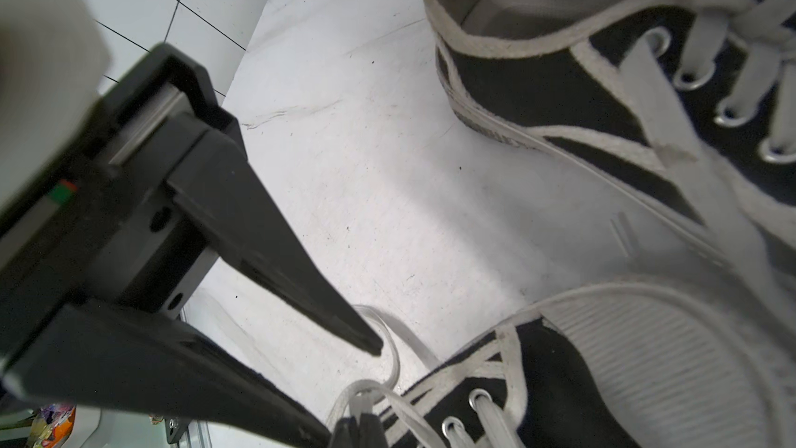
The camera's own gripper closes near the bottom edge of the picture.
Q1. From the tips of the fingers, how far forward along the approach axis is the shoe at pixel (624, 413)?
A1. 1.1 centimetres

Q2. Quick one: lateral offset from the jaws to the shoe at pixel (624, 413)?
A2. 9.0 centimetres to the right

